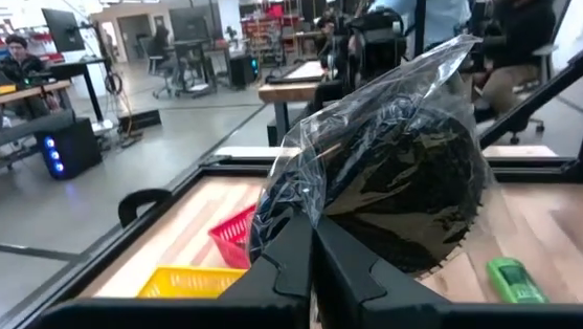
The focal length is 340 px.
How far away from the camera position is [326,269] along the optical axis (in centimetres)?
7.8

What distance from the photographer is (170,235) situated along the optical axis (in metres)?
0.67

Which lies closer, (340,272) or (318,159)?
(340,272)

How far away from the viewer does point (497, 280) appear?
450 millimetres

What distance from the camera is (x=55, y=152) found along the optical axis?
3.19 m

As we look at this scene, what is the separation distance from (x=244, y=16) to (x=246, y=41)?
13.98 inches

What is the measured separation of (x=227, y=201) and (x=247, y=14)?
4.73 meters

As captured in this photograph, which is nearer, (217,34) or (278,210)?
(278,210)

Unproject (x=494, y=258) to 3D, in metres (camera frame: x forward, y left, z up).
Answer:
(0.484, -0.287, -0.133)

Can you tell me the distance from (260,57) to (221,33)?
64.9 centimetres

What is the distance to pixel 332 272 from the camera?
0.07 m

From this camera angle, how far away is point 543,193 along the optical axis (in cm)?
69.8

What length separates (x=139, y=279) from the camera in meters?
0.54

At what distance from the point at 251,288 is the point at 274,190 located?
0.200ft

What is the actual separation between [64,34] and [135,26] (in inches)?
57.99

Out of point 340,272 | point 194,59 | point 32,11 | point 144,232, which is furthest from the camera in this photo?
point 194,59

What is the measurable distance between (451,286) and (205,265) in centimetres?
37.9

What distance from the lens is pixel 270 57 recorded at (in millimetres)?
5005

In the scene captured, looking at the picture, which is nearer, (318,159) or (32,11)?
(318,159)

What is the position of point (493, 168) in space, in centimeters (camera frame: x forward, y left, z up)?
(79.2, -46.2, -0.9)

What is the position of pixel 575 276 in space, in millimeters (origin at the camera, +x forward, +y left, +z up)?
(477, -393, -155)

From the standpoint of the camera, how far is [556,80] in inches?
26.16

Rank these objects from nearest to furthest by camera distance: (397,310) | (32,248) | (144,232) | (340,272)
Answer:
(397,310)
(340,272)
(144,232)
(32,248)
